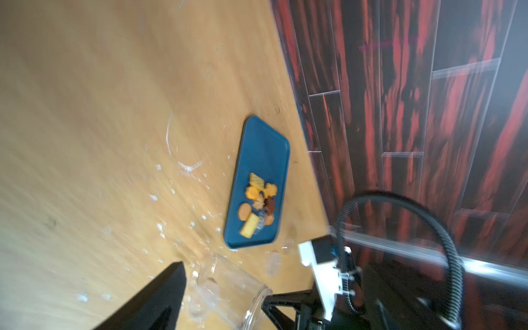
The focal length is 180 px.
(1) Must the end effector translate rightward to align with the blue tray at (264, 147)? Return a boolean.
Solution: false
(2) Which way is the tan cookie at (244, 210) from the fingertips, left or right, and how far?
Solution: The left-right offset of the tan cookie at (244, 210) with respect to the end effector is 6.3 cm to the left.
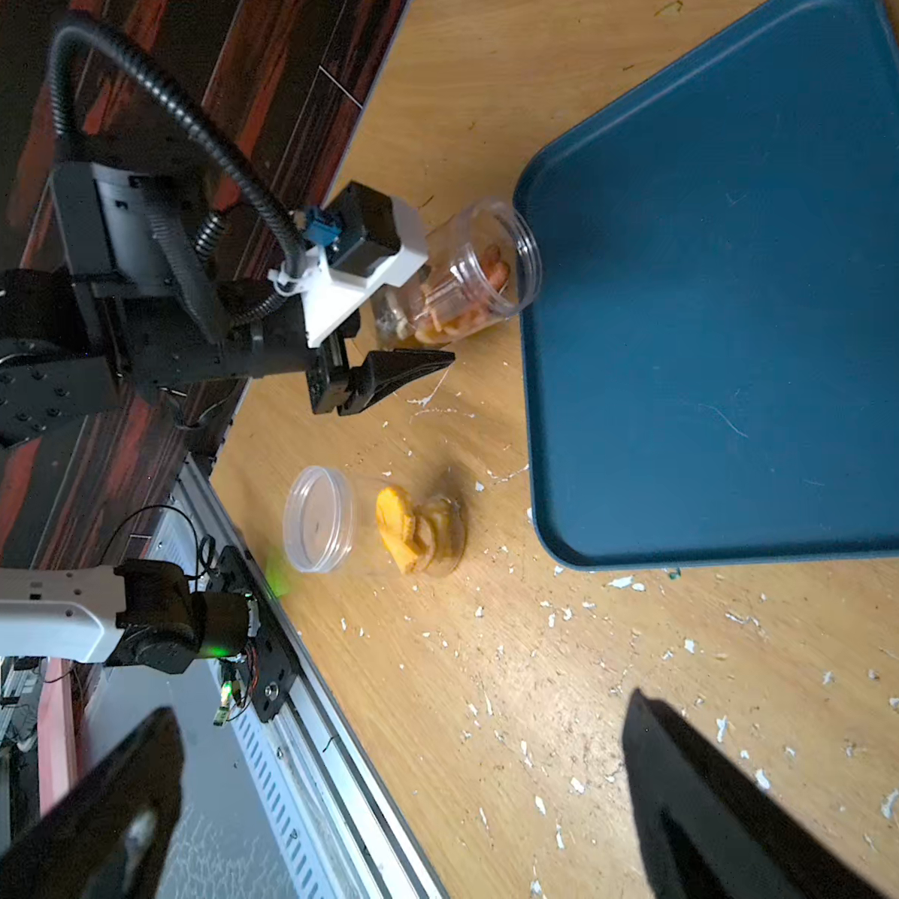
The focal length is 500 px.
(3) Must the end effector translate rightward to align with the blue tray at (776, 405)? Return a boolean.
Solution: true
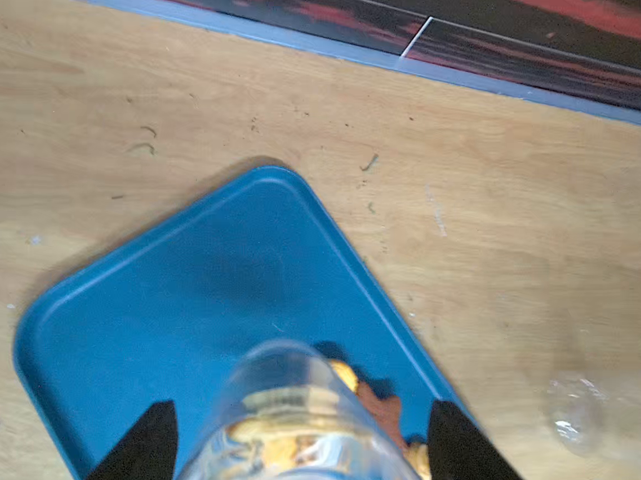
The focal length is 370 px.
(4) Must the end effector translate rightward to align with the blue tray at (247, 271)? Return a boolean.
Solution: false
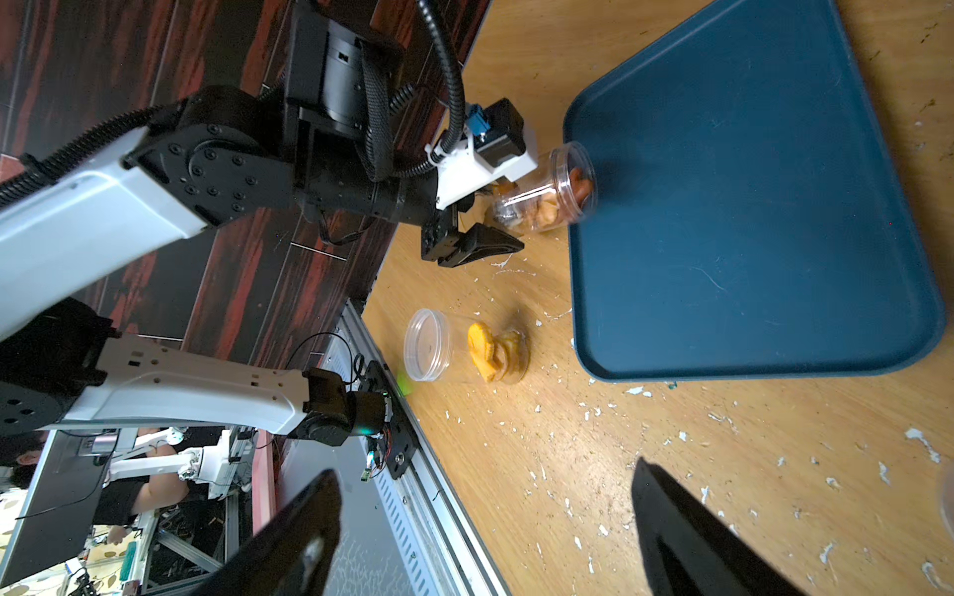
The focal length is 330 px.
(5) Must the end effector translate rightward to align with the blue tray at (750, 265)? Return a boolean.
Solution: true
